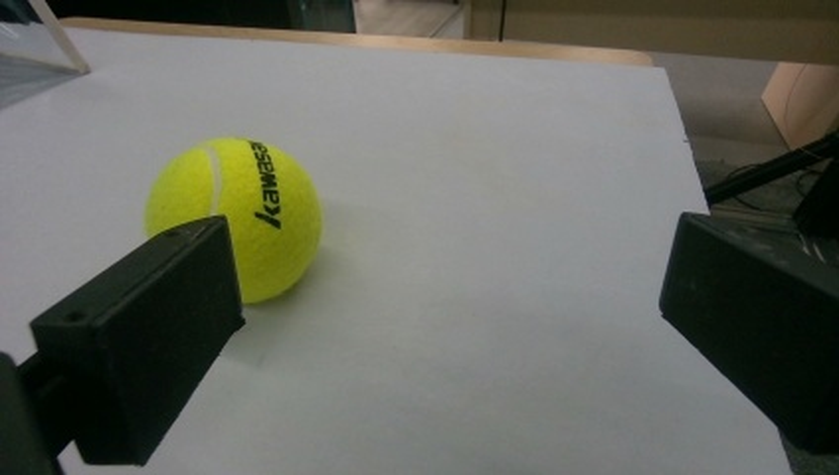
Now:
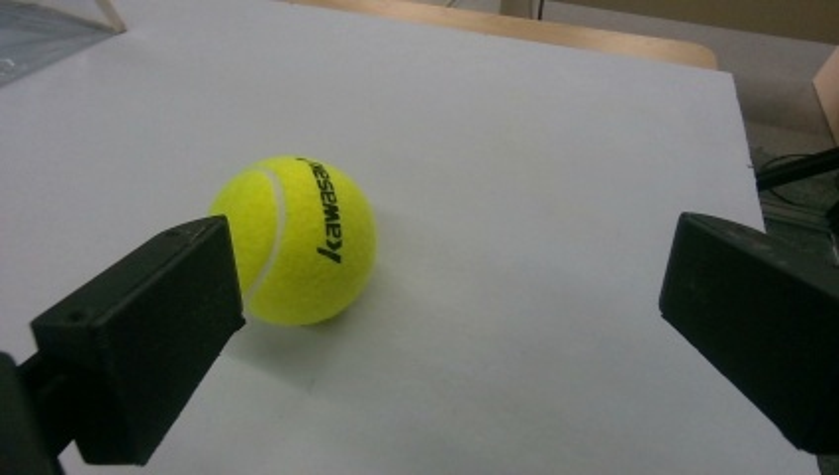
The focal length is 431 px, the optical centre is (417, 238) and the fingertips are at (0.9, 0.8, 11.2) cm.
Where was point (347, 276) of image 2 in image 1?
[288, 242]
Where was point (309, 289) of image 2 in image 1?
[249, 254]
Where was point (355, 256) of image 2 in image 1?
[295, 222]
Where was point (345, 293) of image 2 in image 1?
[288, 262]
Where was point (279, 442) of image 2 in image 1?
[227, 416]
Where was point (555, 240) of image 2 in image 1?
[504, 219]
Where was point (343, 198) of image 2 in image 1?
[281, 168]
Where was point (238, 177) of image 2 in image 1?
[177, 156]
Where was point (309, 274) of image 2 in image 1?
[248, 238]
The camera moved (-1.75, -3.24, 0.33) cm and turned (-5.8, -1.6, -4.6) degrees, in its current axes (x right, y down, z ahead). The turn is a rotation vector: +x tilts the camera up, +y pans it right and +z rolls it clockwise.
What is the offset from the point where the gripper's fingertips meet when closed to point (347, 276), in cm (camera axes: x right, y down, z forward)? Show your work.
Same point in image 1: (288, 242)
Lens distortion: small
With the camera's turn undone = (288, 242) rotated by (5.8, 1.6, 4.6) degrees = (302, 189)
Parallax in y = 189 - 276 = -87 px
Pixels from centre = 189 - 238 = -49 px
Depth = (focal length * move down - pixels from centre * move ahead) / parallax = (431 * (-3.24) - (-49) * 0.33) / (-87) = (-1396.44 - (-16.17)) / (-87) = -1380.27 / (-87) = 15.9 cm
Right of the camera = (x - centre x) * depth / focal length = (347 - 417) * 15.9 / 431 = -2.6 cm
Down from the camera = (y - centre y) * depth / focal length = (276 - 238) * 15.9 / 431 = 1.4 cm
Offset = (right, down, depth) - fingertips = (-2.6, 1.4, 15.9) - (0.9, 0.8, 11.2) = (-3.5, 0.6, 4.7) cm
Between the fingers? no
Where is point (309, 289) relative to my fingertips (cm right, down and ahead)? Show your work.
Same point in image 1: (249, 254)
Lens distortion: small
With the camera's turn undone = (249, 254) rotated by (5.8, 1.6, 4.6) degrees = (263, 197)
Parallax in y = 197 - 289 = -92 px
Pixels from centre = 197 - 238 = -41 px
Depth = (focal length * move down - pixels from centre * move ahead) / parallax = (431 * (-3.24) - (-41) * 0.33) / (-92) = (-1396.44 - (-13.53)) / (-92) = -1382.91 / (-92) = 15.0 cm
Right of the camera = (x - centre x) * depth / focal length = (309 - 417) * 15.0 / 431 = -3.8 cm
Down from the camera = (y - centre y) * depth / focal length = (289 - 238) * 15.0 / 431 = 1.8 cm
Offset = (right, down, depth) - fingertips = (-3.8, 1.8, 15.0) - (0.9, 0.8, 11.2) = (-4.7, 1.0, 3.8) cm
Between the fingers? no
